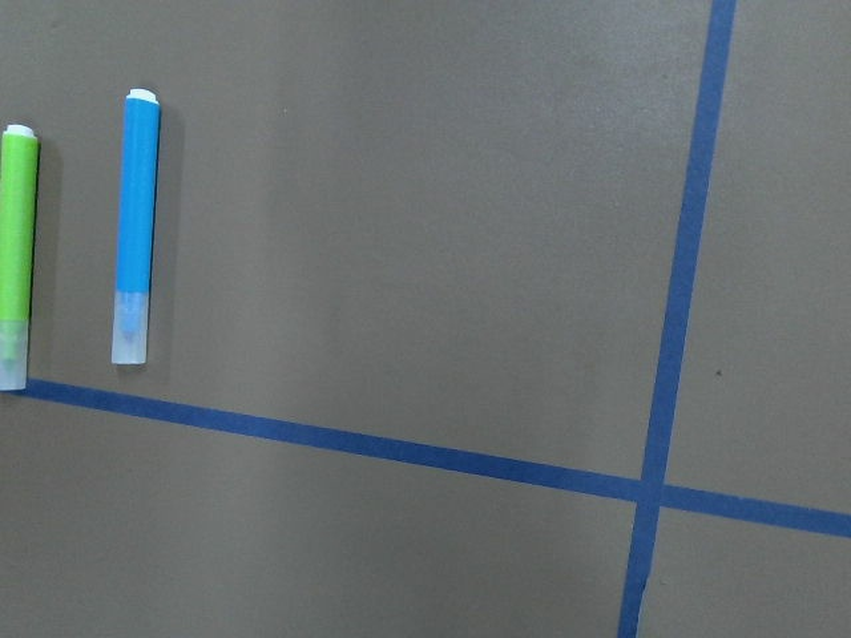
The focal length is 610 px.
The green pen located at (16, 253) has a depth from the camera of 0.305 metres.
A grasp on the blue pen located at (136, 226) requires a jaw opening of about 0.016 metres.
